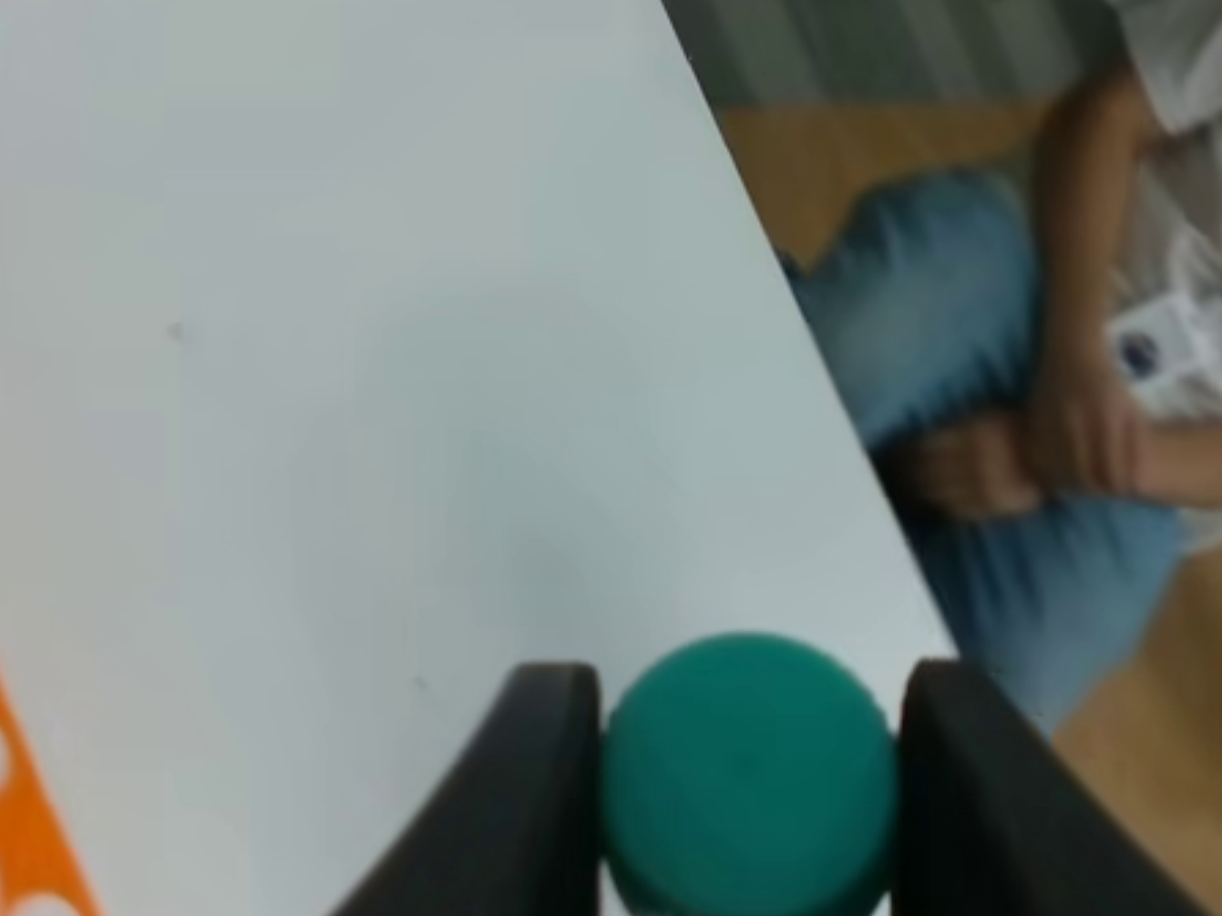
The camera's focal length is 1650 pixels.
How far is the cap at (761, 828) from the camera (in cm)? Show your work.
True size: about 1.9 cm
Opposite edges: (605, 828), (895, 828)
Apparent size = 895 - 605 = 290 px
Depth = focal length * true size / apparent size = 1650 * 1.9 / 290 = 10.8 cm
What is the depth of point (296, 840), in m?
0.394
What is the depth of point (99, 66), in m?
0.435
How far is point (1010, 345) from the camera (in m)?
1.173
